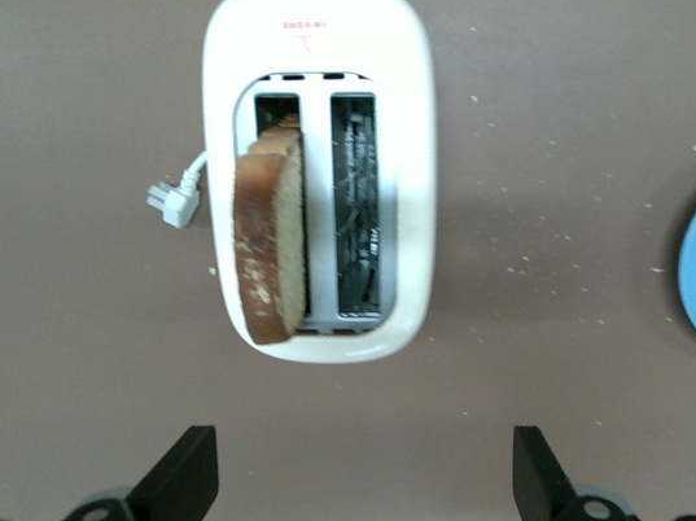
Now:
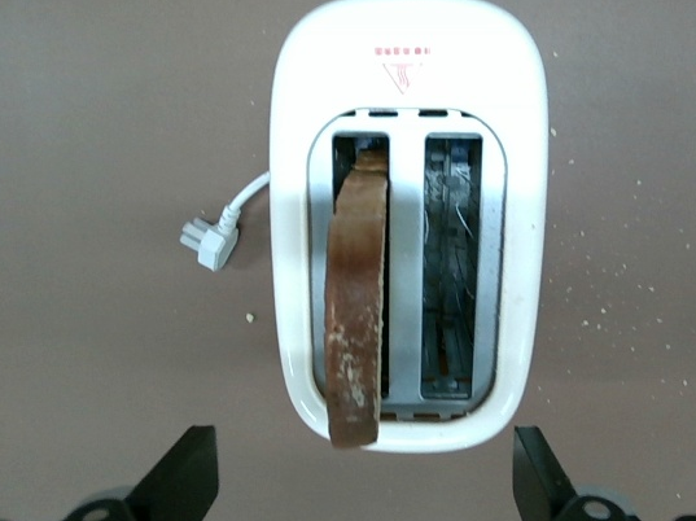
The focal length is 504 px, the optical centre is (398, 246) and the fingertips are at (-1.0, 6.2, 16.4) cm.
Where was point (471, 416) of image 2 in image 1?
[379, 329]
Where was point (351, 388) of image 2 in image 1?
[256, 286]
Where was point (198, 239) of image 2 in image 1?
[162, 199]
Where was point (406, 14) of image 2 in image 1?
out of view
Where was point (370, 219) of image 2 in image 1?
[269, 155]
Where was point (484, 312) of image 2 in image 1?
[385, 242]
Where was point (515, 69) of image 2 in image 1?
[397, 37]
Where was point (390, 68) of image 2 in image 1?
[296, 39]
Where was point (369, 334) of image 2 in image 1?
[267, 243]
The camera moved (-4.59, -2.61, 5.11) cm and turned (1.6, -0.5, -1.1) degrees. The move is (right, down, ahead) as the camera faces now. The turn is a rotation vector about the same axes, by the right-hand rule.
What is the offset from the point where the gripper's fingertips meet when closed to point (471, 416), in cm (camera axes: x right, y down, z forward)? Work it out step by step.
Same point in image 1: (379, 329)
Lens distortion: small
Corrected for the turn = (379, 329) rotated by (-1.6, 0.5, 1.1) degrees = (382, 343)
Disparity in x = 382 - 471 = -89 px
Pixels from centre = 382 - 398 = -16 px
Depth = (focal length · move right - pixels from centre · move ahead) / disparity = (504 · (-4.59) - (-16) · 5.11) / (-89) = (-2313.36 - (-81.76)) / (-89) = -2231.6 / (-89) = 25.1 cm
Right of the camera = (x - centre x) · depth / focal length = (471 - 398) · 25.1 / 504 = 3.6 cm
Down from the camera = (y - centre y) · depth / focal length = (416 - 246) · 25.1 / 504 = 8.5 cm
From the fingertips = (right, down, depth) - fingertips = (3.6, 8.5, 25.1) - (-1.0, 6.2, 16.4) = (4.6, 2.3, 8.7) cm
Between the fingers? no
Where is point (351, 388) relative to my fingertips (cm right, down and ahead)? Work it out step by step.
Same point in image 1: (256, 286)
Lens distortion: small
Corrected for the turn = (256, 286) rotated by (-1.6, 0.5, 1.1) degrees = (260, 297)
Disparity in x = 260 - 351 = -91 px
Pixels from centre = 260 - 398 = -138 px
Depth = (focal length · move right - pixels from centre · move ahead) / disparity = (504 · (-4.59) - (-138) · 5.11) / (-91) = (-2313.36 - (-705.18)) / (-91) = -1608.18 / (-91) = 17.7 cm
Right of the camera = (x - centre x) · depth / focal length = (351 - 398) · 17.7 / 504 = -1.7 cm
Down from the camera = (y - centre y) · depth / focal length = (388 - 246) · 17.7 / 504 = 5.0 cm
From the fingertips = (right, down, depth) - fingertips = (-1.7, 5.0, 17.7) - (-1.0, 6.2, 16.4) = (-0.7, -1.2, 1.3) cm
Between the fingers? maybe
